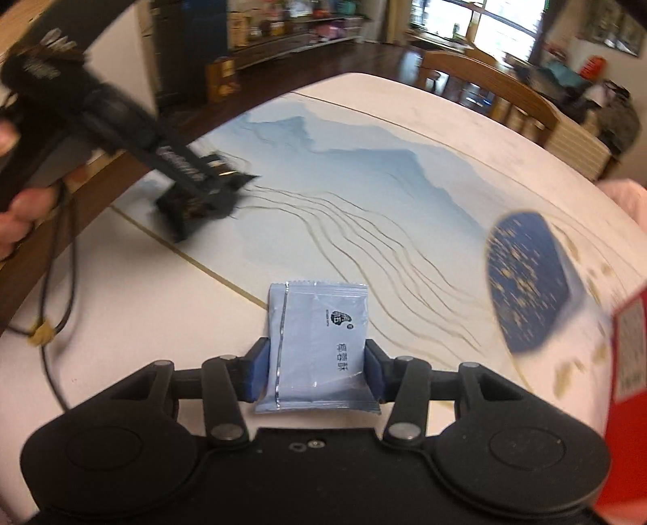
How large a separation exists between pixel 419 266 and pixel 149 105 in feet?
6.580

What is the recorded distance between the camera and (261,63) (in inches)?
90.68

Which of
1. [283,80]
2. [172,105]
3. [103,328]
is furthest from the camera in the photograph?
[283,80]

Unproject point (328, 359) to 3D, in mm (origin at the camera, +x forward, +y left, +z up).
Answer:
(134, -5, -38)

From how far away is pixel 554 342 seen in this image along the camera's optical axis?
188 mm

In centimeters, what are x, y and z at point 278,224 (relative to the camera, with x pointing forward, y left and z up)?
(23.3, 3.0, 4.0)

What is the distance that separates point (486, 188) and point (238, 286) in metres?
0.277

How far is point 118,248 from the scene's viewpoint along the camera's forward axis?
0.687 feet

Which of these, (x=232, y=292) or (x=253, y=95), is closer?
(x=232, y=292)

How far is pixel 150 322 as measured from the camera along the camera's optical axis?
178 millimetres

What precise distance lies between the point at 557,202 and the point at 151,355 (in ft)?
1.534

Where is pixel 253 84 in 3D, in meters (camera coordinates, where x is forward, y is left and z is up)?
(2.067, 0.521, 1.563)

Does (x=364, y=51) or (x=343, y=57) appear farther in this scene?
(x=364, y=51)

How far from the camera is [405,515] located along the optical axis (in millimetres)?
36

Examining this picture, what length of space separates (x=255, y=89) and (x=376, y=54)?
2.128m

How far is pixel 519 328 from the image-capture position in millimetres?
194

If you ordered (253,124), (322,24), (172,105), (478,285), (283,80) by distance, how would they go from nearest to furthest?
(478,285) → (253,124) → (172,105) → (283,80) → (322,24)

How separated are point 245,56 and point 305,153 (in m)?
2.351

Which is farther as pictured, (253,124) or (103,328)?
(253,124)

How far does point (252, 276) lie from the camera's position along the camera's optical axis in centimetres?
20.4

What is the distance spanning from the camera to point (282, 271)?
208 mm

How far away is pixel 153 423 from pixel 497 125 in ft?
1.873

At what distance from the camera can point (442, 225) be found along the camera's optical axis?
0.247 metres
